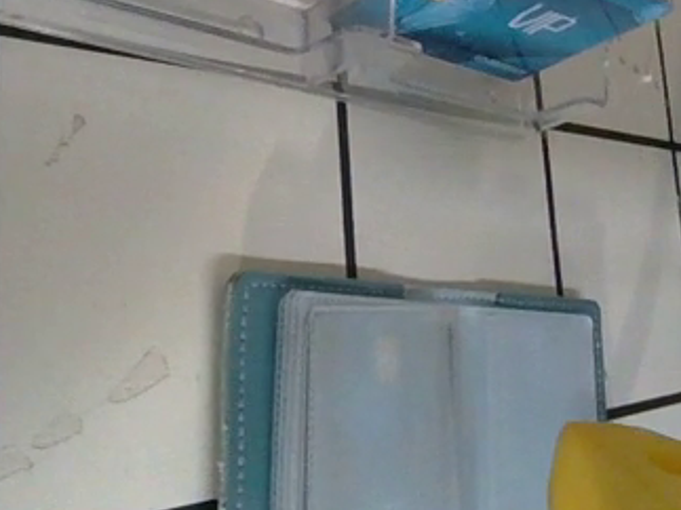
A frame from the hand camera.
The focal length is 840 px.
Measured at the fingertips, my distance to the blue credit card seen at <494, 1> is 0.16 m.
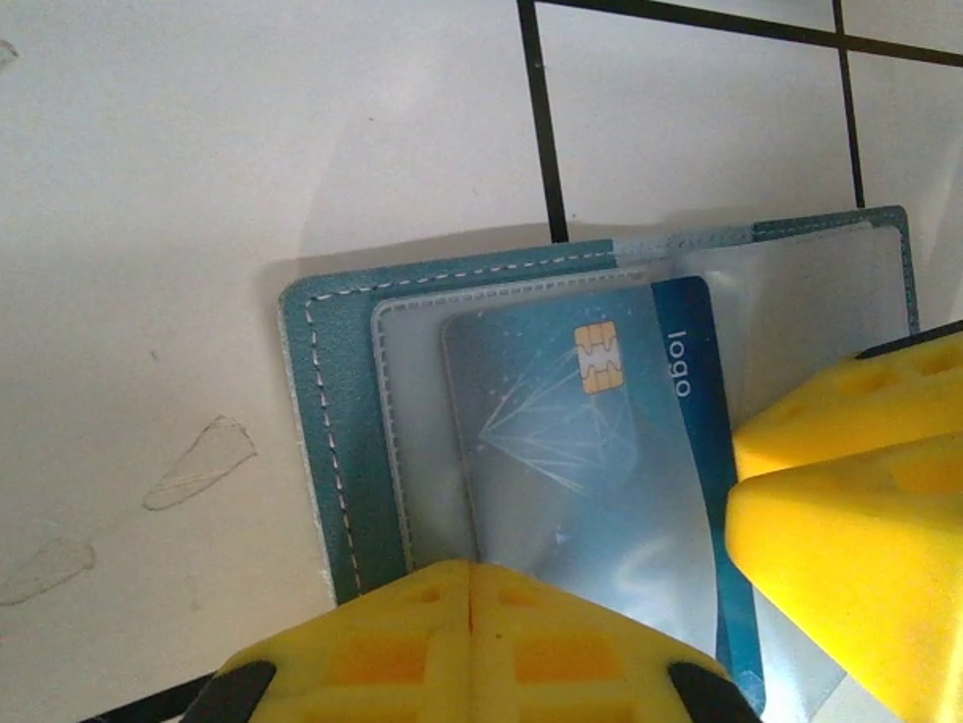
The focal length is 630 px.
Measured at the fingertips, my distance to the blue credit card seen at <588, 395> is 0.04 m.
